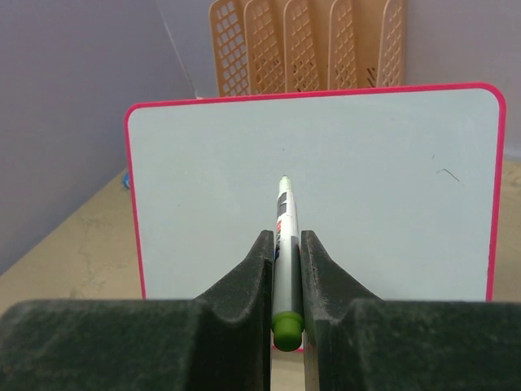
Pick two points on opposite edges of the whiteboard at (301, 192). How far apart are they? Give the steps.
Real size ≈ 40.4 cm
Edges: (133, 192), (498, 192)
Size in the image = 498 - 133 = 365 px
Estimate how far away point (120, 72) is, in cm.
77.9
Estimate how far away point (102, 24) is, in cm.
72.1
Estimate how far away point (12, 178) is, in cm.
64.9
